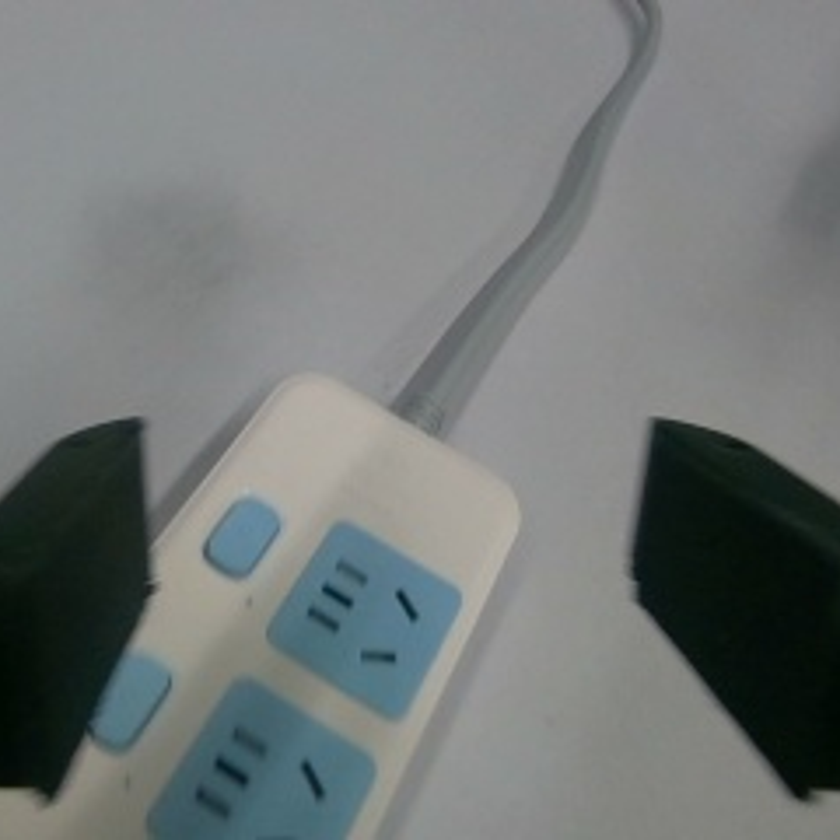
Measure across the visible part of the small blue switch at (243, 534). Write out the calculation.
Actual span: about 1.8 cm
Opposite edges: (220, 570), (263, 506)
Apparent span = sqrt((263 - 220)^2 + (570 - 506)^2) = 77 px
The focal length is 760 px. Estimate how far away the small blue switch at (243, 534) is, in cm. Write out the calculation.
Depth = focal length * actual span / apparent span = 760 * 1.8 / 77 = 17.8 cm
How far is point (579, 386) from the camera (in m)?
0.248
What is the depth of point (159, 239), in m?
0.251
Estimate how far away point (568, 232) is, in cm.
28.5
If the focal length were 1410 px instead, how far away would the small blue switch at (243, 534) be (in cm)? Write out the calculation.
Depth = focal length * actual span / apparent span = 1410 * 1.8 / 77 = 33.0 cm
